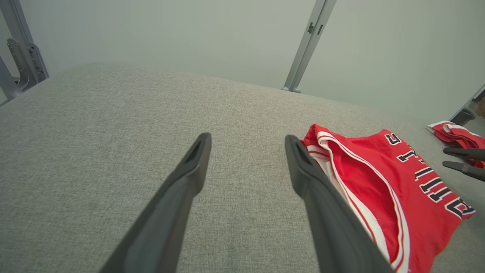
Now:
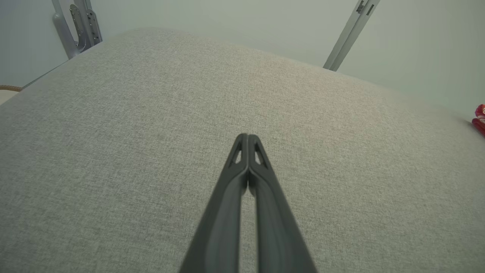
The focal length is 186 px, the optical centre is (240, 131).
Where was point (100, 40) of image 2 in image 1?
[46, 75]
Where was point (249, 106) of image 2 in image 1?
hidden
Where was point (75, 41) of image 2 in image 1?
[16, 77]
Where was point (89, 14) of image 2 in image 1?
[31, 48]
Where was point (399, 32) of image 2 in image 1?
[348, 48]
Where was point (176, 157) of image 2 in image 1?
[112, 233]
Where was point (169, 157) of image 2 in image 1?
[102, 235]
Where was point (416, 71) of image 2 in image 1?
[368, 81]
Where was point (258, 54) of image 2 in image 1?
[214, 84]
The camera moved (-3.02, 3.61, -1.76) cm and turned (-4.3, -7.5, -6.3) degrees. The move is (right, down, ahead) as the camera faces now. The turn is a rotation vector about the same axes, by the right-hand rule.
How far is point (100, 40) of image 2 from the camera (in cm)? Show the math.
Match in image 1: (46, 75)
Lens distortion: too large to triangulate
Depth by eye ≈ 75.0 cm
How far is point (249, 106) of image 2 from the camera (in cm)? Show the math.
Match in image 1: hidden, so can't triangulate
Depth by eye ≈ 25.9 cm
